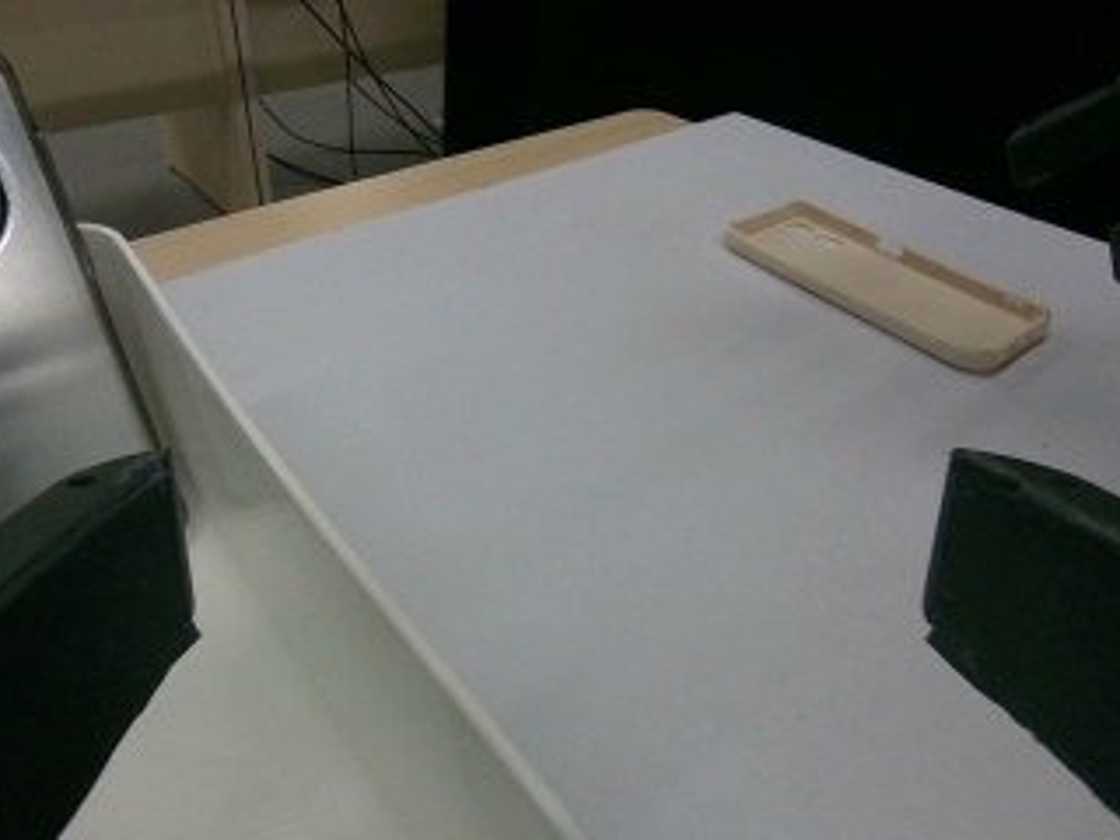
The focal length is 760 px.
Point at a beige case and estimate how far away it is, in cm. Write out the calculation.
Position in the image: (967, 323)
Edges: (737, 221), (1028, 349)
Size in the image = √((1028 - 737)² + (349 - 221)²) = 318 px
Real size ≈ 17.2 cm
Depth = focal length · real size / size in the image = 760 · 17.2 / 318 = 41.1 cm
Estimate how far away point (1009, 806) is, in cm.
21.7
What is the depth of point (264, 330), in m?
0.376
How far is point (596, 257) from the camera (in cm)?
45.0
